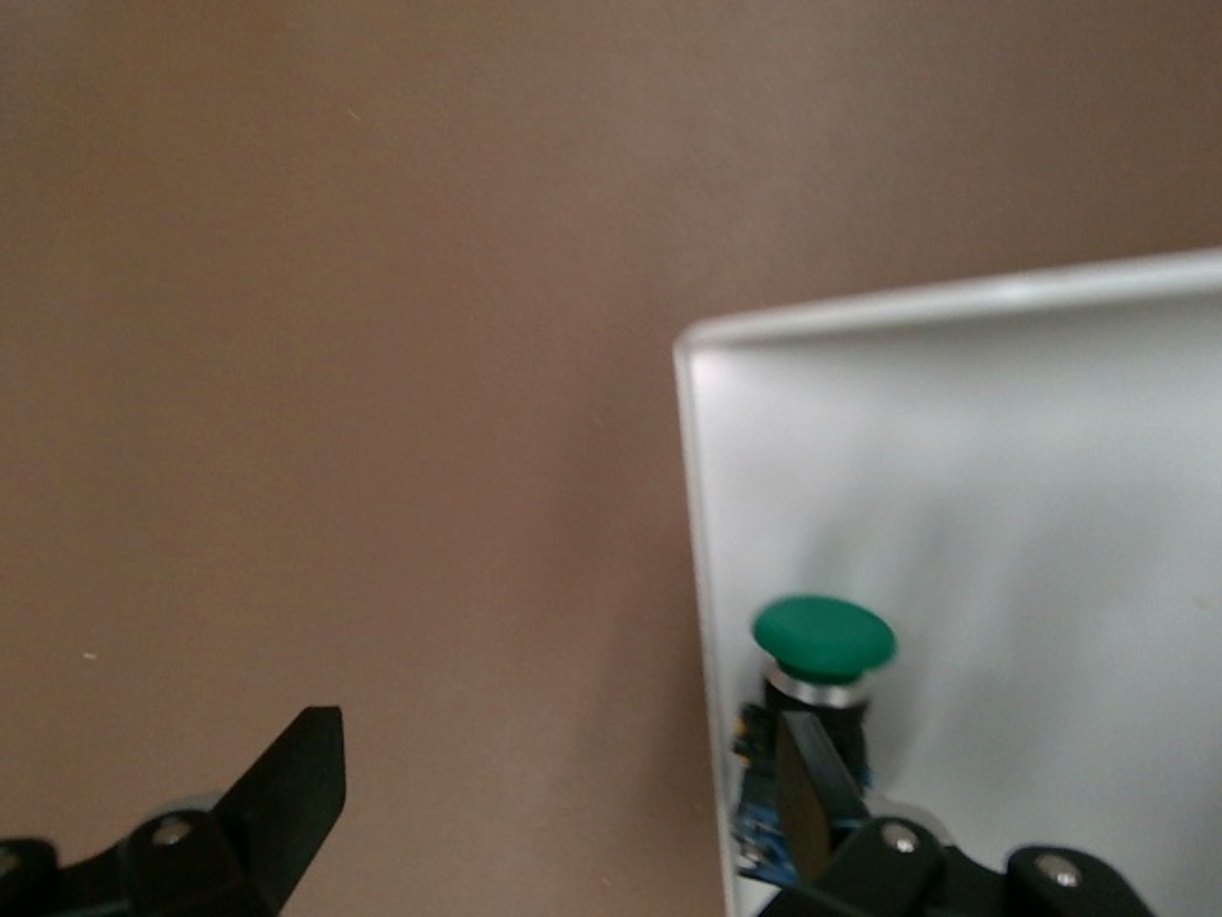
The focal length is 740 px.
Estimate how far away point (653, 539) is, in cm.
30.9
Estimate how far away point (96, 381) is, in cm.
37.4
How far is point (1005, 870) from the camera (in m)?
0.100
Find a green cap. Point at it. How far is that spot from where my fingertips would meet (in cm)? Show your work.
Where the fingertips would meet: pixel (567, 730), depth: about 16.4 cm
Green cap: pixel (825, 640), depth: about 20.0 cm
Ahead = object depth - fingertip depth = 20.0 - 16.4 = 3.6 cm
Right of the fingertips: about 6.8 cm
Down from the fingertips: about -1.1 cm
Distance = sqrt(ahead^2 + right^2 + down^2) = sqrt(3.6^2 + 6.8^2 + (-1.1)^2) = 7.8 cm
